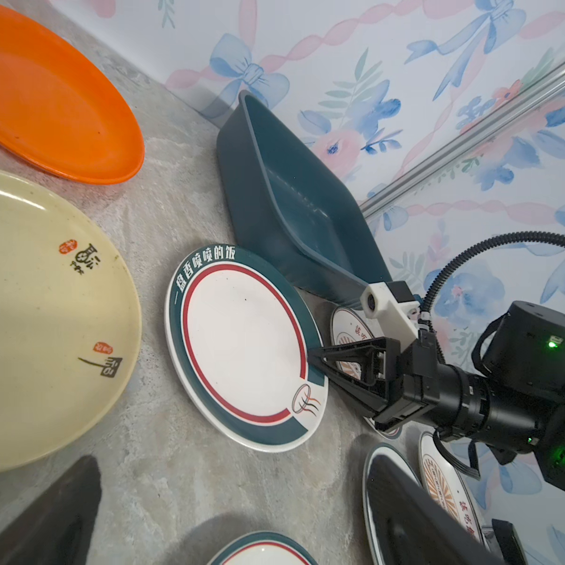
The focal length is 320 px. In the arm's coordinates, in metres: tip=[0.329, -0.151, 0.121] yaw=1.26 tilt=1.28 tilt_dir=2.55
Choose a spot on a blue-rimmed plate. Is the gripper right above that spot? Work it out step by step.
Blue-rimmed plate: pixel (243, 347)
Where the gripper would land: (81, 517)
Gap right in the image ≈ 0.108 m
Gap up in the image ≈ 0.130 m
Image right, in the arm's axes = (cos(yaw), sin(yaw)) = (cos(1.26), sin(1.26)) = (0.306, 0.952)
Image up, in the arm's axes = (-sin(yaw), cos(yaw)) = (-0.952, 0.306)
Move = gap right · image right + gap up · image up = 0.108 · (0.306, 0.952) + 0.130 · (-0.952, 0.306) = (-0.091, 0.143) m
Target = tip + move = (0.329, -0.151) + (-0.091, 0.143) = (0.238, -0.008) m
Length of the move = √((-0.091)² + 0.143²) = 0.169 m
Lined up (within 0.02 m)? 0.169 ≥ 0.02, so no
